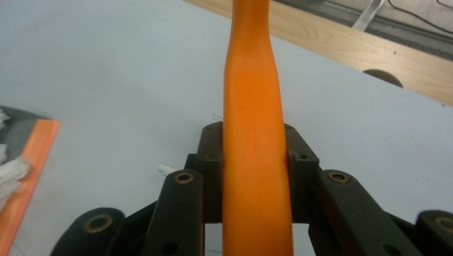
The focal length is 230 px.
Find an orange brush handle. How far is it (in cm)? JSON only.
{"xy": [256, 203], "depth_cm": 7.5}
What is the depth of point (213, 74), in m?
0.25
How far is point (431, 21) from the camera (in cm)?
144.7
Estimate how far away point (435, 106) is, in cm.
22.5
